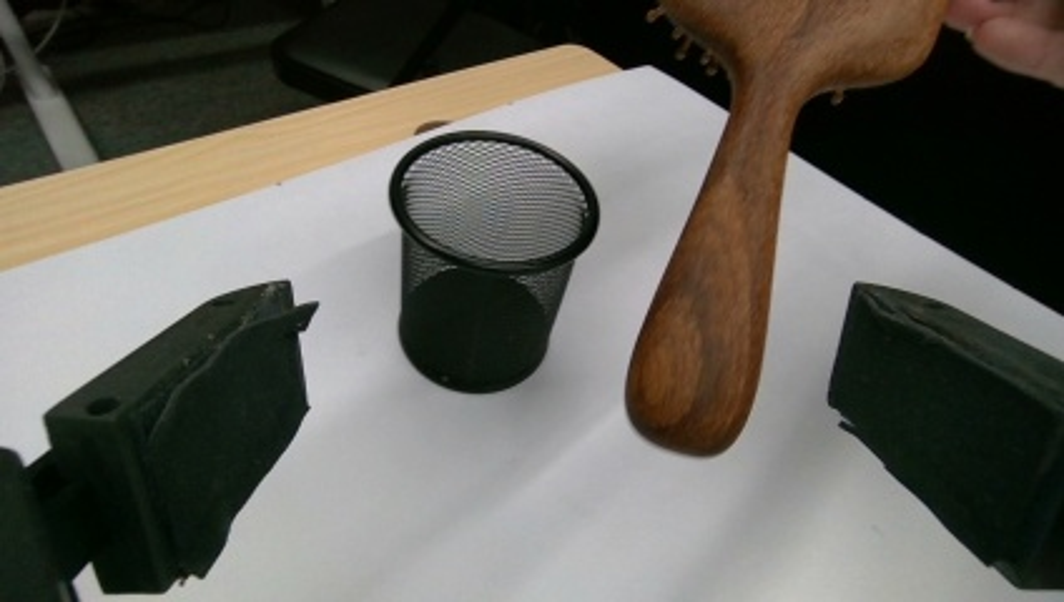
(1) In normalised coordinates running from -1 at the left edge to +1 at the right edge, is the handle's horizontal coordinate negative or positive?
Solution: positive
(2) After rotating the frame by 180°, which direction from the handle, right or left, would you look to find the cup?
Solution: right
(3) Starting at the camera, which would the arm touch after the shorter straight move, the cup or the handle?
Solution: the handle
